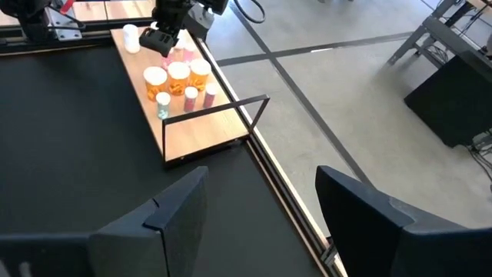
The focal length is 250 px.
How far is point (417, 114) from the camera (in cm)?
236.5
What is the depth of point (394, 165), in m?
1.950
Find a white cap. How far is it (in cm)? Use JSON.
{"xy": [154, 73], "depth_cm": 51.2}
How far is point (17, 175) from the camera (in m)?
0.463
